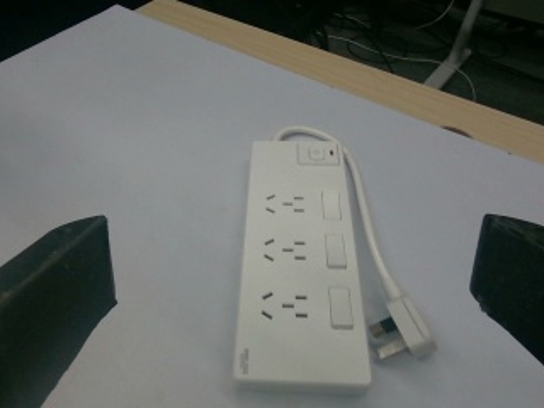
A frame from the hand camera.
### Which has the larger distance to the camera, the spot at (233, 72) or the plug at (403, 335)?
the spot at (233, 72)

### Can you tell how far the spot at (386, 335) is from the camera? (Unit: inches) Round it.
~10 in

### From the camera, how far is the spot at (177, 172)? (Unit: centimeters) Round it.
~36 cm

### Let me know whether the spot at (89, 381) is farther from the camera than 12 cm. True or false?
true

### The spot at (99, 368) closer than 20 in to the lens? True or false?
true

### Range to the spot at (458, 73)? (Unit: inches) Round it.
~59 in

